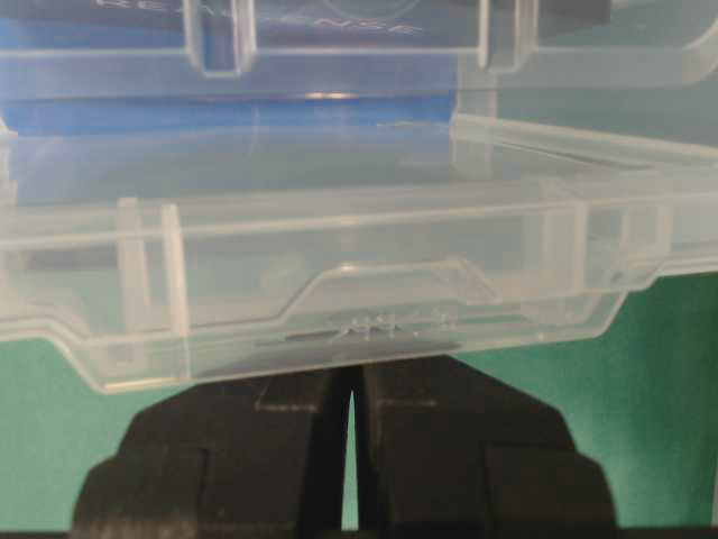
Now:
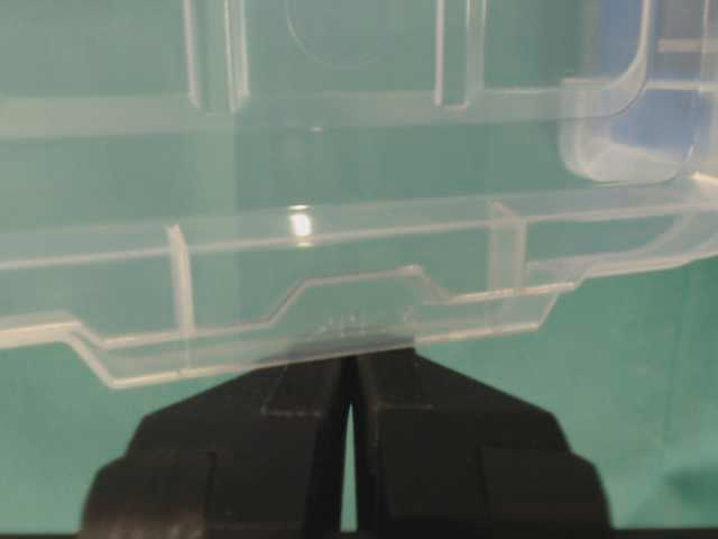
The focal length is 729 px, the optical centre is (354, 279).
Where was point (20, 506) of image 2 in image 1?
out of view
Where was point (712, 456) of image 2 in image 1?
out of view
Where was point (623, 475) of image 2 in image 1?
out of view
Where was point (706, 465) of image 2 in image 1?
out of view
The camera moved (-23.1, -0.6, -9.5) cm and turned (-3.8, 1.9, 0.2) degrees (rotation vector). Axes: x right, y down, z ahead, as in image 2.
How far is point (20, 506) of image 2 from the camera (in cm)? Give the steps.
Match in image 1: out of view, so can't triangulate
Depth ≈ 31.6 cm
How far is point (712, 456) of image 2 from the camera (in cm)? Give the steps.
Match in image 1: out of view, so can't triangulate
Depth ≈ 42.5 cm
